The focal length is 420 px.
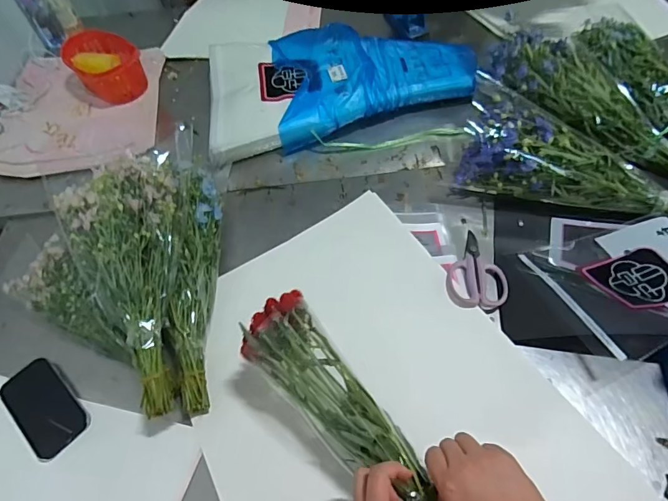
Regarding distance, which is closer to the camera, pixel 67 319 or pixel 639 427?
pixel 639 427

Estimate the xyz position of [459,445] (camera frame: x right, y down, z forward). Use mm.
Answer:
(132, 204, 443)

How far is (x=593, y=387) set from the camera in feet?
1.94

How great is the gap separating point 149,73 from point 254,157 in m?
0.42

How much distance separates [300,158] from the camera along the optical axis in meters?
0.91

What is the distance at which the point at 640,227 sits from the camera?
703 mm

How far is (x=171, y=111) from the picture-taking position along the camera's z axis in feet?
3.35

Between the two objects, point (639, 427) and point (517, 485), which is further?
point (639, 427)

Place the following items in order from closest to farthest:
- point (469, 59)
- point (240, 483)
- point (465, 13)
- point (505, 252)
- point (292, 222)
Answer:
point (240, 483)
point (505, 252)
point (292, 222)
point (469, 59)
point (465, 13)

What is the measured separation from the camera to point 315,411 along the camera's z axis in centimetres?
52.6

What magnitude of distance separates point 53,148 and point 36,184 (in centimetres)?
9.1

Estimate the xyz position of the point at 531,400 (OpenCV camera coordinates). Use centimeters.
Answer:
(26.7, 20.3, 57.2)

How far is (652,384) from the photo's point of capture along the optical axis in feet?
1.93

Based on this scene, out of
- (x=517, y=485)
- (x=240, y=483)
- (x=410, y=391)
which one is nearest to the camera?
(x=517, y=485)

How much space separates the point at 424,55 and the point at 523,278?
56.9cm

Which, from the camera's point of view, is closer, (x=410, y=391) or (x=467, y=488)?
(x=467, y=488)

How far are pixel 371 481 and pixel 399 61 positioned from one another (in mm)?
848

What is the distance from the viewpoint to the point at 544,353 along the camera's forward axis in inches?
24.53

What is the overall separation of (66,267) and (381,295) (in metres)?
0.51

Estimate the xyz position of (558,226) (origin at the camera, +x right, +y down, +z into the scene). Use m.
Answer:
(0.399, -0.043, 0.752)

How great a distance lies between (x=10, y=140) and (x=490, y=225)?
107.0 centimetres

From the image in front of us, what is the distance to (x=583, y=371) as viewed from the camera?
608mm

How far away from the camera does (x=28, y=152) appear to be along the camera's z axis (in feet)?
3.16
